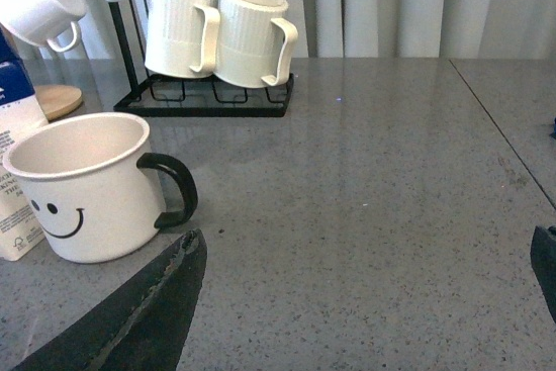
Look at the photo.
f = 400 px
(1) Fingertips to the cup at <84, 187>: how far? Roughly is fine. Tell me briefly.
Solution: 9 inches in a straight line.
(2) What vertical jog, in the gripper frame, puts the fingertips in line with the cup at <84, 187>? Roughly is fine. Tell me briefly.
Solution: Move 3 inches down.
